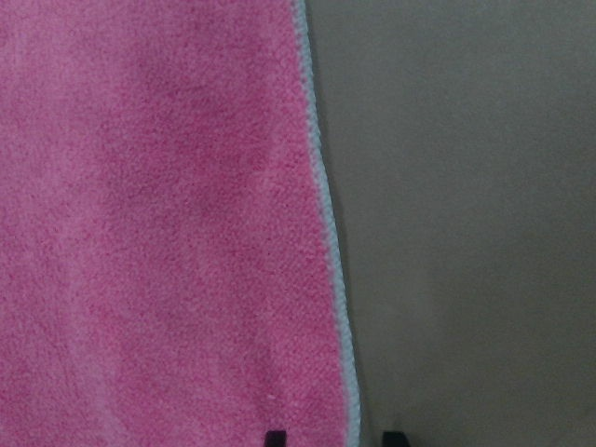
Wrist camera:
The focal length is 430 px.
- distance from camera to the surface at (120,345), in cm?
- 18 cm
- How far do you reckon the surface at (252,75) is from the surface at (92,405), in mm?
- 151 mm
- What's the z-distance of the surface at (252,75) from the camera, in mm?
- 161 mm
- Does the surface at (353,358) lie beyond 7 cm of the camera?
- Yep
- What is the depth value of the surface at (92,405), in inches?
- 7 in
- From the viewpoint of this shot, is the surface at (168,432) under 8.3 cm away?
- Nope
